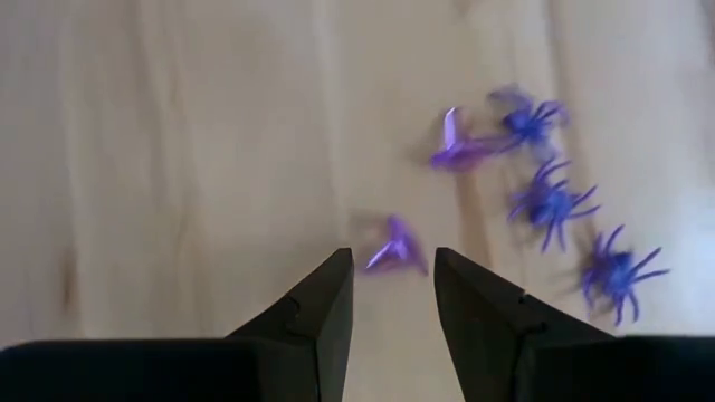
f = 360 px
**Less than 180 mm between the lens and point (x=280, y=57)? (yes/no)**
yes

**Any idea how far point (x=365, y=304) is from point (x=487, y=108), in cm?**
My estimate is 8.5 cm.

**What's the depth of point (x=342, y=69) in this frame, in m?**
Roughly 0.132 m from the viewpoint.

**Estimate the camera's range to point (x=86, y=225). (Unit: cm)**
Around 12.3 cm.

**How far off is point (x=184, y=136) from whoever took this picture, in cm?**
Close to 12.7 cm.

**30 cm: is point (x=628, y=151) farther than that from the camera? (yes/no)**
no

